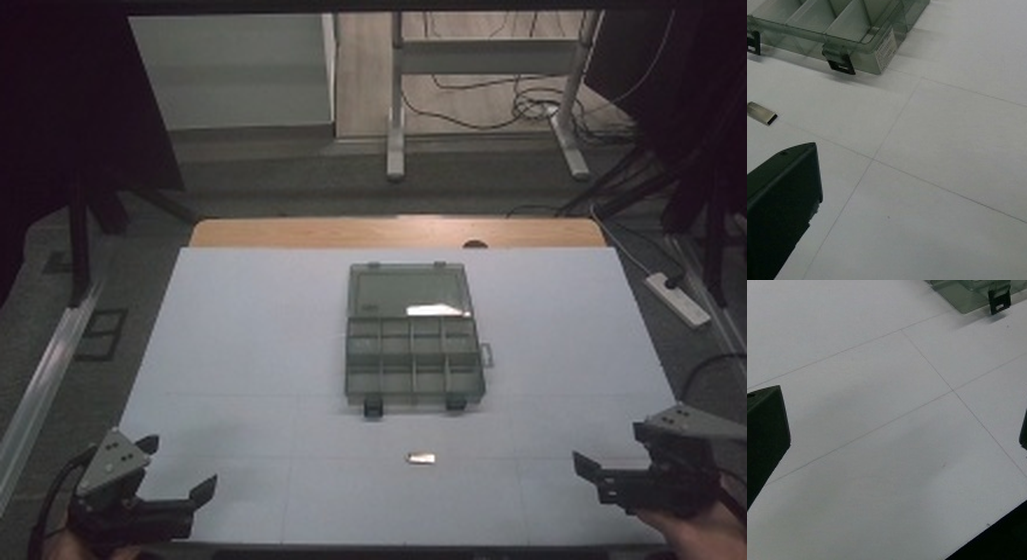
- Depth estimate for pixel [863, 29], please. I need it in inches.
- 11.3 inches
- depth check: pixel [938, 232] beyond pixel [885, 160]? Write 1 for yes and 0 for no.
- 0
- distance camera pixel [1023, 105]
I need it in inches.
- 8.2 inches
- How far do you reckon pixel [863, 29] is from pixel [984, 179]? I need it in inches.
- 8.0 inches
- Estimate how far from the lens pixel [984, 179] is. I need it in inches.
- 7.4 inches
